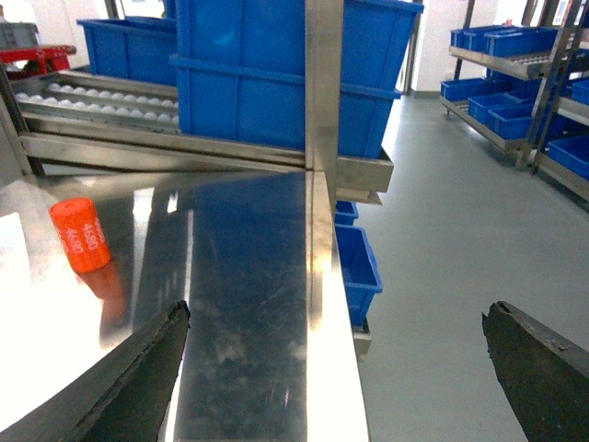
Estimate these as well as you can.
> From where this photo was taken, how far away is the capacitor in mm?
435
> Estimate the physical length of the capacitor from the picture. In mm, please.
93
